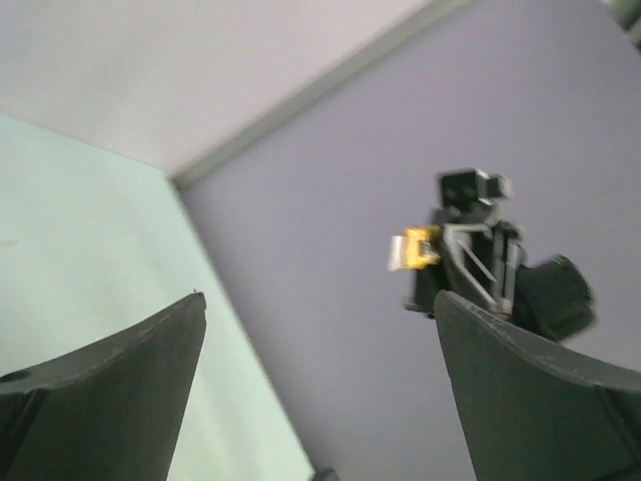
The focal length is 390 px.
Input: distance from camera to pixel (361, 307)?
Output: Pixel (361, 307) lies at roughly 83.3 centimeters from the camera.
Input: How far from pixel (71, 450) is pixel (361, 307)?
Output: Pixel (71, 450) lies at a distance from pixel (361, 307) of about 77.9 centimeters.
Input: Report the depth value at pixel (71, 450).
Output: The distance between the lens and pixel (71, 450) is 7.0 centimeters.
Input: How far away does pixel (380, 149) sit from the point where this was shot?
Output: Measured from the camera, pixel (380, 149) is 83.8 centimeters away.
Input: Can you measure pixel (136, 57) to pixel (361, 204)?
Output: The direct distance between pixel (136, 57) and pixel (361, 204) works out to 48.7 centimeters.
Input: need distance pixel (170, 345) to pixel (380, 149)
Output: Going straight from pixel (170, 345) to pixel (380, 149) covers 77.8 centimeters.
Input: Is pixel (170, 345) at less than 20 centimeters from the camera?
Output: Yes.
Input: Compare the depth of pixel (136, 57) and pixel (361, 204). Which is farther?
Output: Of pixel (136, 57) and pixel (361, 204), the camera is farther from pixel (361, 204).
